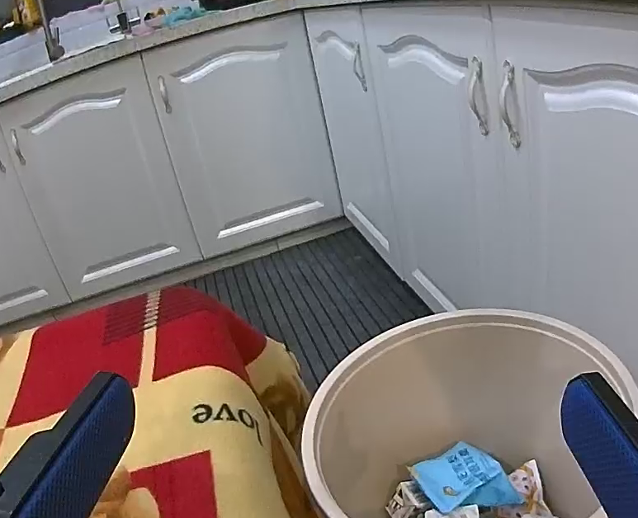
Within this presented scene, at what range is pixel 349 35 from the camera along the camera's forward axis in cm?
102.0

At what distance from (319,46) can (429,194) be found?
60.7 centimetres

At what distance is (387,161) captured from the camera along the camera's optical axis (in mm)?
1071

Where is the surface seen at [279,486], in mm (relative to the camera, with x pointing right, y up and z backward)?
(-28, -155, -322)

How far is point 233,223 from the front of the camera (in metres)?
1.537

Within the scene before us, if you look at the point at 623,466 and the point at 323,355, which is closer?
the point at 623,466

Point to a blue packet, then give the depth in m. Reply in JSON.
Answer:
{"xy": [455, 472], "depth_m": 0.469}

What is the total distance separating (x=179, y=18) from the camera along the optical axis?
127.2 cm

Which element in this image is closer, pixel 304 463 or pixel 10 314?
pixel 304 463

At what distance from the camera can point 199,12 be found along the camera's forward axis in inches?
50.34

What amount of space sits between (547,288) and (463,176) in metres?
0.227

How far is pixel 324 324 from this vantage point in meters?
1.237

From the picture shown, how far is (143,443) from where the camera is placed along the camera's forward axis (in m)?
0.307

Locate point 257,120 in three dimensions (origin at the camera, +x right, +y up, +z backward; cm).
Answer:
(-17.6, 39.2, -141.1)

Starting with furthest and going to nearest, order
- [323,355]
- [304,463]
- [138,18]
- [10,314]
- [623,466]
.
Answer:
1. [138,18]
2. [10,314]
3. [323,355]
4. [304,463]
5. [623,466]

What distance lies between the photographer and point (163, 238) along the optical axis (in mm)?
1491

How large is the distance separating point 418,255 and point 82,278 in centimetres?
103.0

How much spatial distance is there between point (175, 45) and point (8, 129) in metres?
0.533
